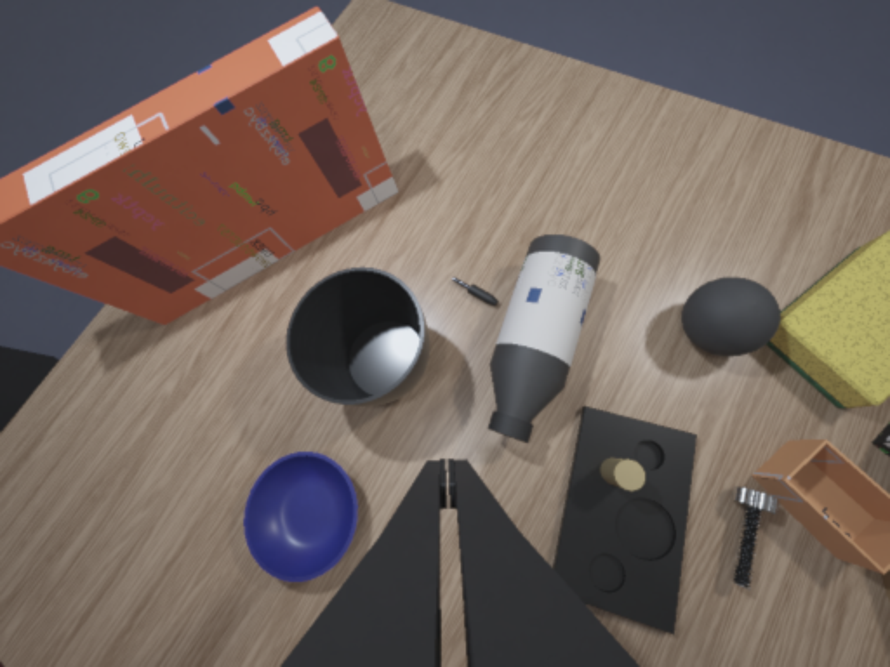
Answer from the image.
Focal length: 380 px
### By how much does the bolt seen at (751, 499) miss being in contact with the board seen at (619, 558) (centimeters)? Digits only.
2.5

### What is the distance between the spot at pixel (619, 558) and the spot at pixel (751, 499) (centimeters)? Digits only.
9.3

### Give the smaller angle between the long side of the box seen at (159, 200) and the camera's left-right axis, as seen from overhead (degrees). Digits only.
30

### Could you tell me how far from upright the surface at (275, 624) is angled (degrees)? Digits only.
90

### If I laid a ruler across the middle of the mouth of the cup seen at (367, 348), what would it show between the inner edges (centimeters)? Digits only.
8.8

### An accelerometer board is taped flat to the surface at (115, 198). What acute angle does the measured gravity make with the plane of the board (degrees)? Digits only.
0

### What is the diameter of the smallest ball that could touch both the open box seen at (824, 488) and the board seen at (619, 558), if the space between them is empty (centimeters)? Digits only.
4.1

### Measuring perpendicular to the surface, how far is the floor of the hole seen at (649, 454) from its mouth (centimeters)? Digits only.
0.7

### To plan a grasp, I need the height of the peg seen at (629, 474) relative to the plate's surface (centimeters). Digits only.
3.4

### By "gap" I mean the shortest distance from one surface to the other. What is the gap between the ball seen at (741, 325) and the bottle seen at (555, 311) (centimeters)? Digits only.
6.6

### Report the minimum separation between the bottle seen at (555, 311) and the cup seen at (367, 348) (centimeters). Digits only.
4.5

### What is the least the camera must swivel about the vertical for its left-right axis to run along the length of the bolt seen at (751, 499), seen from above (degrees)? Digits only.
70

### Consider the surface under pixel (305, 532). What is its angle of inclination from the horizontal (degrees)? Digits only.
2

